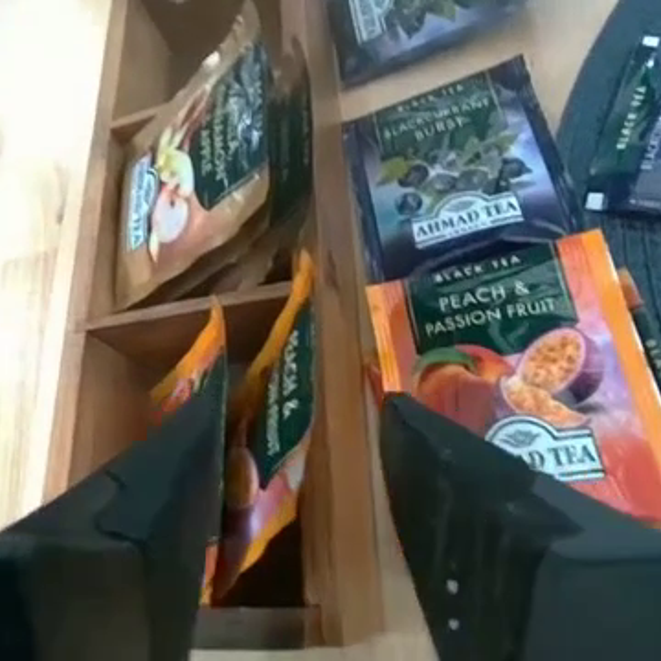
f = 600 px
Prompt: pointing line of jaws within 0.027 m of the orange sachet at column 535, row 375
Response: No

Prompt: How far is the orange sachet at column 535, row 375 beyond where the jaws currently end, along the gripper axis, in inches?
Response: Close to 1.8 in.

